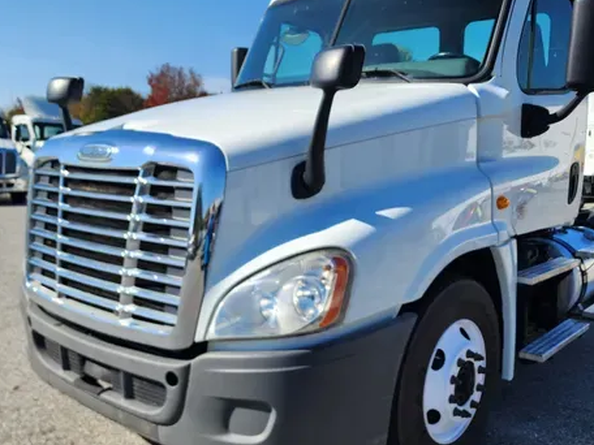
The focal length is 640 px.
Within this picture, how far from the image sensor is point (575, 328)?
414 cm

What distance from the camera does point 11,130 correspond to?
23.2 metres

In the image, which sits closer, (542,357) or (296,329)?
(296,329)

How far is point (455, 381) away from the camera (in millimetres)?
2983

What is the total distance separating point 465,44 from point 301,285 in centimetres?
196

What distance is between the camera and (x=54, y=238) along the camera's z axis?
10.3 ft

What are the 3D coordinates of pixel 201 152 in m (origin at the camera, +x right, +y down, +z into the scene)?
(-0.37, -0.27, 2.50)

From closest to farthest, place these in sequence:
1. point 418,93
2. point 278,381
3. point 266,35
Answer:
point 278,381 → point 418,93 → point 266,35

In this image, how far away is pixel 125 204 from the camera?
2708 mm

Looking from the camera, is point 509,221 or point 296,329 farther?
point 509,221

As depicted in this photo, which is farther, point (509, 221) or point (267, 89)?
point (267, 89)

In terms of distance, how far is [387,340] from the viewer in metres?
2.51

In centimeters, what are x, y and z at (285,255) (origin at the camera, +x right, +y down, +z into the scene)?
(-4, 12, 241)

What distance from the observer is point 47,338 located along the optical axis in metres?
3.17

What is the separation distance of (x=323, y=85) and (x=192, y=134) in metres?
0.61

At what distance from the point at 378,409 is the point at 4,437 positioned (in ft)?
7.39

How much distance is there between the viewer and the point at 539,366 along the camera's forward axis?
470 centimetres

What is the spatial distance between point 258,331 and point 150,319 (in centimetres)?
49

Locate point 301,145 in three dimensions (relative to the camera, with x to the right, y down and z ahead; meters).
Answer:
(0.02, -0.32, 2.65)

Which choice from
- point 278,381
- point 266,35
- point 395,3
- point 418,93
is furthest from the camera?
point 266,35

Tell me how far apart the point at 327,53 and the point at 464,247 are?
3.69 feet

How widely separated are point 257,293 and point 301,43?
231 cm

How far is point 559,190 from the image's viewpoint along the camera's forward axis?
407cm
